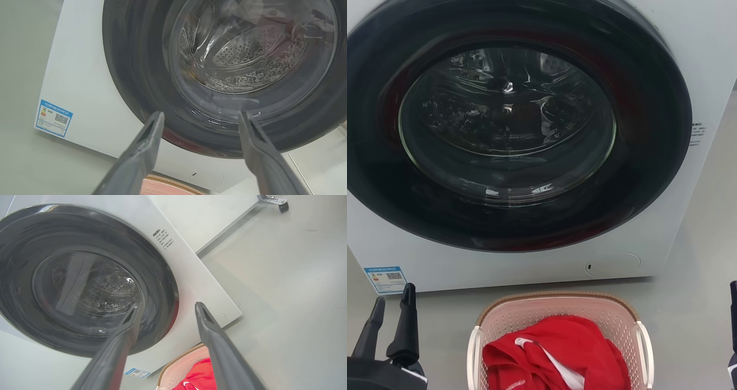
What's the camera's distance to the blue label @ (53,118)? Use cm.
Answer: 53.7 cm
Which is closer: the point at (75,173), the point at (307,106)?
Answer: the point at (307,106)
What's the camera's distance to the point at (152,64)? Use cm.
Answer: 37.0 cm
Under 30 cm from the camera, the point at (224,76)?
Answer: no
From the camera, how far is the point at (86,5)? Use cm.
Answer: 34.0 cm
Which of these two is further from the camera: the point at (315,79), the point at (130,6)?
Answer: the point at (315,79)
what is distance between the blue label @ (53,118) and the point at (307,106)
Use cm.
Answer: 62.4 cm
